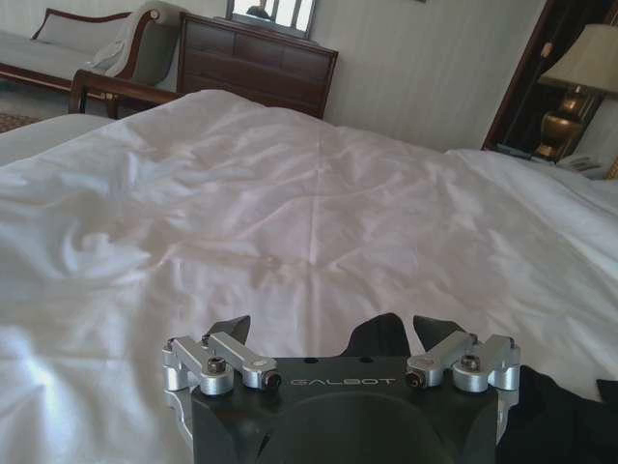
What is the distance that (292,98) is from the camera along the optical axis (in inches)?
111.52

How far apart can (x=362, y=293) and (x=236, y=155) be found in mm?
515

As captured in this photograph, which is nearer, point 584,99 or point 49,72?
point 584,99

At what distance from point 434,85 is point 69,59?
110.26 inches

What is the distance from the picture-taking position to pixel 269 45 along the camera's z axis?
2677 mm

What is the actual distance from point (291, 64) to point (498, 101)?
1860mm

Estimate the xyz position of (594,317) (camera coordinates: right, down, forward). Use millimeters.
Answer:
(438, 125, 582)

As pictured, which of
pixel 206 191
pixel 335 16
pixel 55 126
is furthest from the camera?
pixel 335 16

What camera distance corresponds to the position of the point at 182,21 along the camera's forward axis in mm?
2619

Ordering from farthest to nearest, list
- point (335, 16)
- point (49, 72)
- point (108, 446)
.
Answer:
point (335, 16)
point (49, 72)
point (108, 446)

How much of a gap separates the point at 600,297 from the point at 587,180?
0.97 meters

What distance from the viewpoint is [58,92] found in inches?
118.87

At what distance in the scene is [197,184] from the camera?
677mm

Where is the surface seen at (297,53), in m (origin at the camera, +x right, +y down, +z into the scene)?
(-0.089, -1.297, 2.701)

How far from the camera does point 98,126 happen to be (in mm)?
1347

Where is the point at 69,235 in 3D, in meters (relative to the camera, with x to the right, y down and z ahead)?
(-0.289, -0.001, 0.454)

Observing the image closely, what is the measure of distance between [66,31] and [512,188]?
3366 mm

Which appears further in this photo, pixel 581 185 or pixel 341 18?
pixel 341 18

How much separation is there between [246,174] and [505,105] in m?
3.14

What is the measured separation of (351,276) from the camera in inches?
20.36

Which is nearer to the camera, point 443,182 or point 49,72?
point 443,182

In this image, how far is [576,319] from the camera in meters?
0.56

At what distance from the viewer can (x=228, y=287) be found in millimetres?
425
